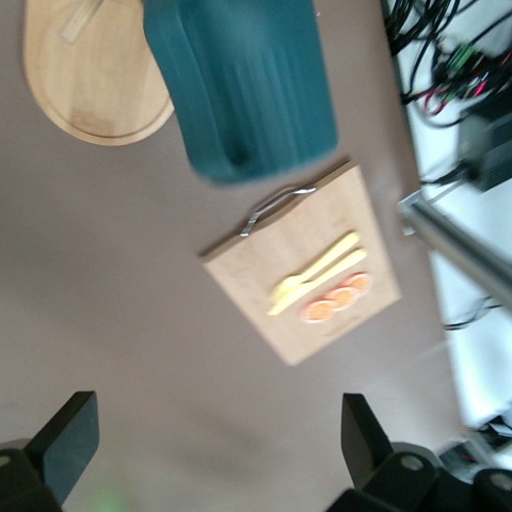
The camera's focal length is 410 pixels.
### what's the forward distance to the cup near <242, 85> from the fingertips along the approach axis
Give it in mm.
23 mm

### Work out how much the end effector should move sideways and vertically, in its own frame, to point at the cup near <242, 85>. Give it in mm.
right by 9 mm, up by 135 mm

